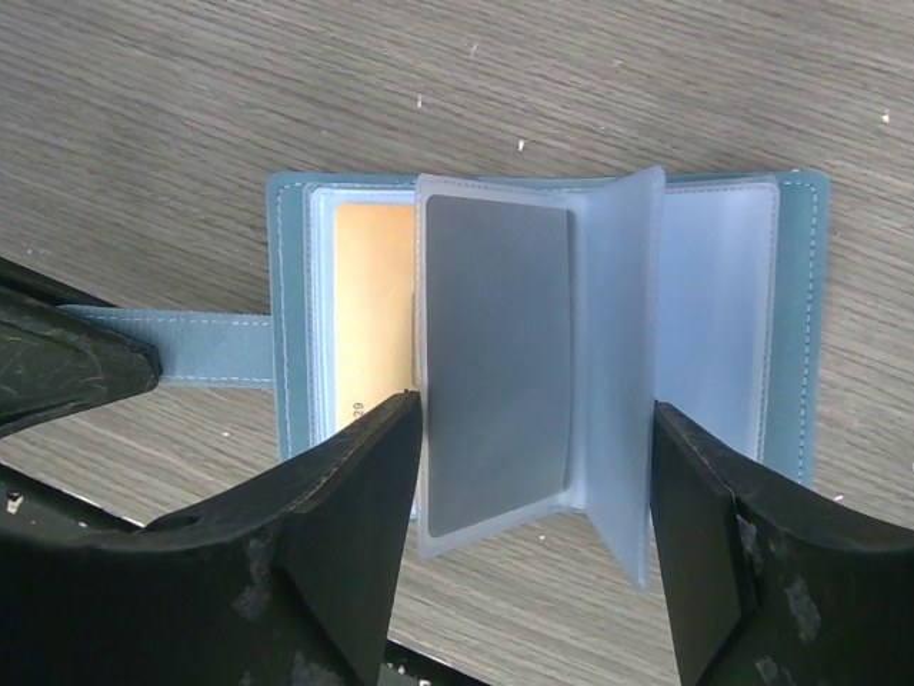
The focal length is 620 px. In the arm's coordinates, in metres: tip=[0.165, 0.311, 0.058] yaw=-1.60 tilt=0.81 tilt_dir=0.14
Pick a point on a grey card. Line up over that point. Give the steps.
Grey card: pixel (494, 356)
Where the gripper would land: (537, 403)
Gap right in the image ≈ -0.009 m
Gap up in the image ≈ 0.013 m
Image right, in the arm's axes = (cos(yaw), sin(yaw)) = (cos(-1.60), sin(-1.60)) = (-0.029, -1.000)
Image up, in the arm's axes = (-sin(yaw), cos(yaw)) = (1.000, -0.029)
Move = gap right × image right + gap up × image up = -0.009 × (-0.029, -1.000) + 0.013 × (1.000, -0.029) = (0.013, 0.009) m
Goal = tip + move = (0.165, 0.311) + (0.013, 0.009) = (0.178, 0.320) m
Distance to move = √(0.013² + 0.009²) = 0.016 m
Lined up already (within 0.02 m)? 0.016 < 0.02, so yes
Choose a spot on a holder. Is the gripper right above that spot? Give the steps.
Holder: pixel (793, 315)
Where the gripper would land: (537, 403)
Gap right in the image ≈ 0.069 m
Gap up in the image ≈ 0.023 m
Image right, in the arm's axes = (cos(yaw), sin(yaw)) = (cos(-1.60), sin(-1.60)) = (-0.029, -1.000)
Image up, in the arm's axes = (-sin(yaw), cos(yaw)) = (1.000, -0.029)
Move = gap right × image right + gap up × image up = 0.069 × (-0.029, -1.000) + 0.023 × (1.000, -0.029) = (0.021, -0.070) m
Goal = tip + move = (0.165, 0.311) + (0.021, -0.070) = (0.186, 0.241) m
Distance to move = √(0.021² + (-0.070)²) = 0.073 m
Lined up (within 0.02 m)? 0.073 ≥ 0.02, so no
